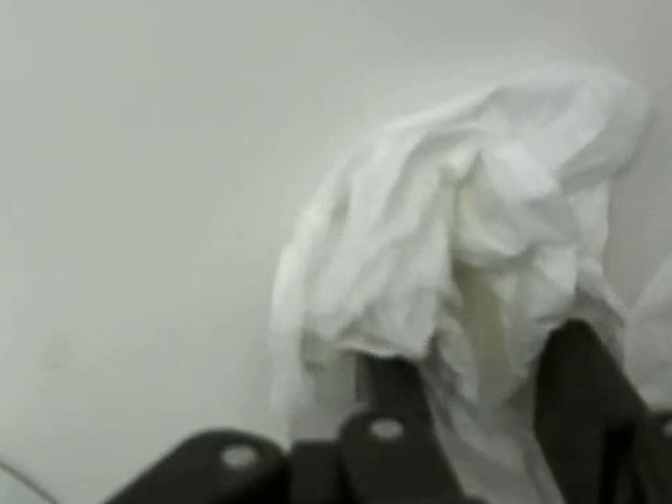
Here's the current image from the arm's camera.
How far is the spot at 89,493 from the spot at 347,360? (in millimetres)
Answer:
A straight line from the spot at 89,493 to the spot at 347,360 would be 62 millimetres long.
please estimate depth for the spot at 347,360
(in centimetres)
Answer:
The spot at 347,360 appears at a camera distance of 17 centimetres.
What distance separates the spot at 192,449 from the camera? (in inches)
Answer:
Along the camera's viewing axis, the spot at 192,449 is 5 inches out.
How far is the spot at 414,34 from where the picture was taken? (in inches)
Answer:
The depth of the spot at 414,34 is 6 inches.
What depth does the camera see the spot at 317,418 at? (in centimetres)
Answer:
The distance between the lens and the spot at 317,418 is 18 centimetres.
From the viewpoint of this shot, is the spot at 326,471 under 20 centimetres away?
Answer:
Yes
